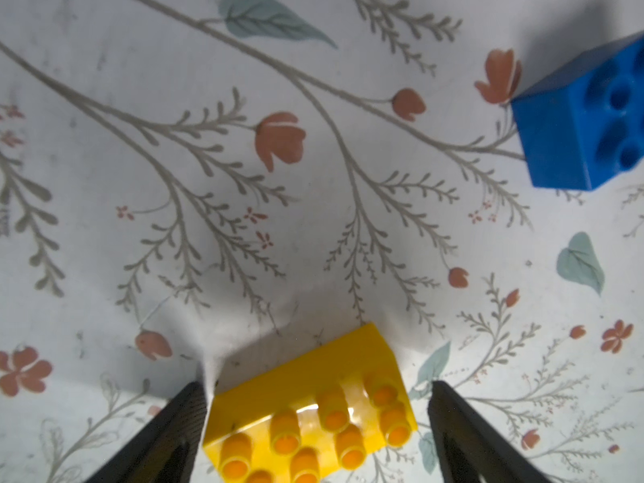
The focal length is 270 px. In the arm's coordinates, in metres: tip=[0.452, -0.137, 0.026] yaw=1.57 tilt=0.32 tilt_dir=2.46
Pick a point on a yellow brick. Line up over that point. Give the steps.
Yellow brick: at (307, 411)
Spot straight below the gripper: (314, 394)
Gap right in the picture ~ -0.005 m
Gap up in the picture ~ 0.004 m
Picture right, in the arm's axes = (cos(yaw), sin(yaw)) = (cos(1.57), sin(1.57)) = (0.001, 1.000)
Picture up, in the arm's axes = (-sin(yaw), cos(yaw)) = (-1.000, 0.001)
Move = gap right * picture right + gap up * picture up = -0.005 * (0.001, 1.000) + 0.004 * (-1.000, 0.001) = (-0.004, -0.005) m
Goal = tip + move = (0.452, -0.137) + (-0.004, -0.005) = (0.448, -0.142) m
Length of the move = sqrt((-0.004)**2 + (-0.005)**2) = 0.006 m
Lined up already (within 0.02 m)? 0.006 < 0.02, so yes
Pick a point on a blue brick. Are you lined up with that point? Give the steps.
Blue brick: at (581, 137)
Spot straight below the gripper: (314, 394)
Gap right in the picture ~ 0.075 m
Gap up in the picture ~ 0.081 m
Picture right, in the arm's axes = (cos(yaw), sin(yaw)) = (cos(1.57), sin(1.57)) = (0.001, 1.000)
Picture up, in the arm's axes = (-sin(yaw), cos(yaw)) = (-1.000, 0.001)
Move = gap right * picture right + gap up * picture up = 0.075 * (0.001, 1.000) + 0.081 * (-1.000, 0.001) = (-0.081, 0.075) m
Goal = tip + move = (0.452, -0.137) + (-0.081, 0.075) = (0.371, -0.062) m
Length of the move = sqrt((-0.081)**2 + 0.075**2) = 0.110 m
Lined up (within 0.02 m)? 0.110 >= 0.02, so no
